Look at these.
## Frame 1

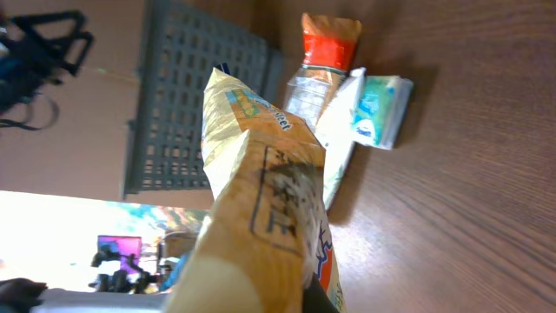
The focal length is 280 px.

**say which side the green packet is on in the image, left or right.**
right

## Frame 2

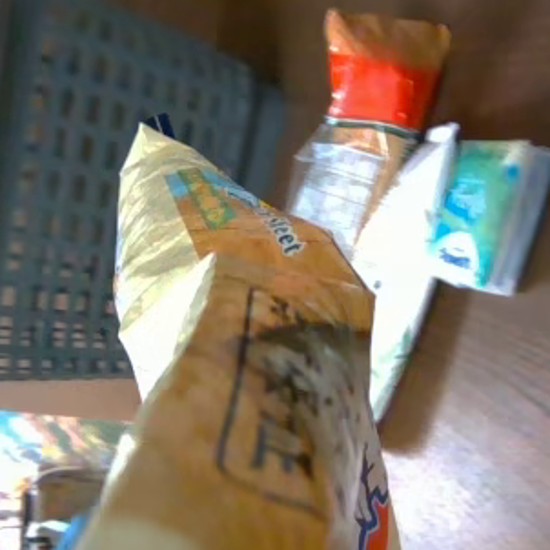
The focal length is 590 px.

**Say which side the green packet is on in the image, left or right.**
right

